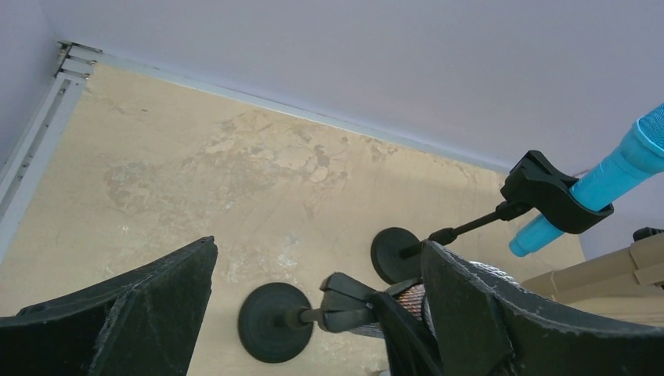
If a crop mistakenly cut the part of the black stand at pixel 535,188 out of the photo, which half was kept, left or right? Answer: Left
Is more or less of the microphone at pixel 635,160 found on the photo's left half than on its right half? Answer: Less
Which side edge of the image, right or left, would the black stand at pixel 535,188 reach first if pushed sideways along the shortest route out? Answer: Right
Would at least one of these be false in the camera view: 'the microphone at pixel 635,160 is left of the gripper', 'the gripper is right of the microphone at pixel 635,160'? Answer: Yes
